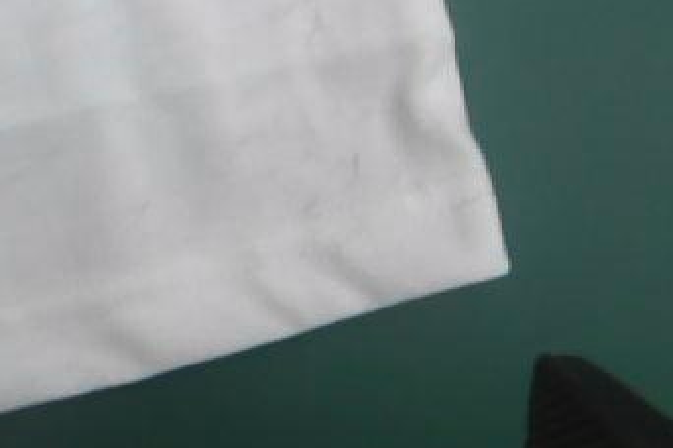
<question>What planar nudge makes the fingers point straight at the T-shirt at (32,59) in millimetres? Tell me briefly.</question>
<answer>The offset is 42 millimetres left and 26 millimetres up.</answer>
<question>Along the gripper's pointing direction, how far is the fingertip plane from the T-shirt at (32,59) in millimetres? Tell me briefly.</question>
<answer>Approximately 85 millimetres.</answer>
